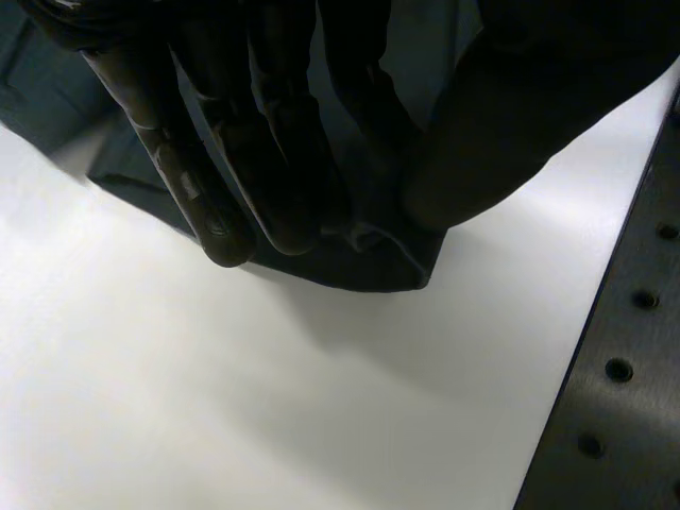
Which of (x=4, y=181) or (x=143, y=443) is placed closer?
(x=143, y=443)

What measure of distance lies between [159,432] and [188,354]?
4.9 centimetres

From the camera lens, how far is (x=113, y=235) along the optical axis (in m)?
0.309

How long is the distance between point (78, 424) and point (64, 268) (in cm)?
11.3

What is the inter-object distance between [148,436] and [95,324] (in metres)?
0.087

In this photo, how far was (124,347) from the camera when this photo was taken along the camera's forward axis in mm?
276

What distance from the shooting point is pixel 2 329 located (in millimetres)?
287

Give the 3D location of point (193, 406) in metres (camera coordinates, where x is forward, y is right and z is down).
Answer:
(0.254, -0.090, 0.090)

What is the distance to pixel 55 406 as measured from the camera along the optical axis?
27.0cm

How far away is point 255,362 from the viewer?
25.6 centimetres

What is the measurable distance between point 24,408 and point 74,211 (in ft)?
0.473

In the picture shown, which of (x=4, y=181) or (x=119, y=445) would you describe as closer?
(x=119, y=445)

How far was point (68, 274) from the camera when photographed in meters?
0.302

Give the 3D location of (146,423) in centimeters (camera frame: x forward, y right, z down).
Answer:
(25.6, -12.0, 10.2)

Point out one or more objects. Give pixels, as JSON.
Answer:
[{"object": "perforated metal strip", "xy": [627, 351]}]

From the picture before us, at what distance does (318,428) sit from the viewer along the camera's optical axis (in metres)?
0.235

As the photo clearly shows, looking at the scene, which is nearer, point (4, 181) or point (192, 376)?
point (192, 376)

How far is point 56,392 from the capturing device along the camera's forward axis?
0.896ft
